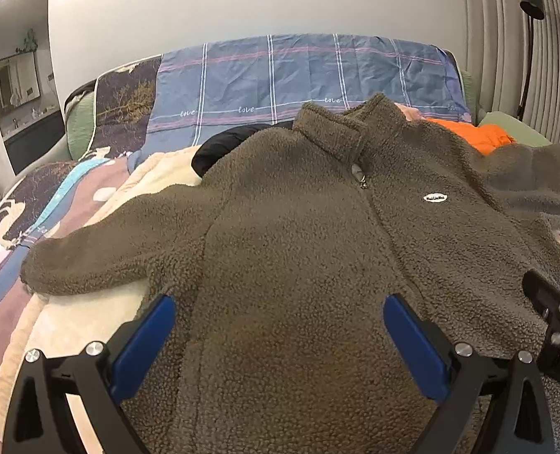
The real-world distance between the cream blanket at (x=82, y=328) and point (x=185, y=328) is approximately 6.2 inches.
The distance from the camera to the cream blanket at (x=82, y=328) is 8.9 inches.
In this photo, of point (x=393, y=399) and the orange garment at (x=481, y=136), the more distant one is the orange garment at (x=481, y=136).
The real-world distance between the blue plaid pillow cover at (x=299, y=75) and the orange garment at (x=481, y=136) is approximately 32.5 inches.
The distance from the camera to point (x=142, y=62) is 38.5 inches.
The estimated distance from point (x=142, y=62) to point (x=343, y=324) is 56.5 inches.
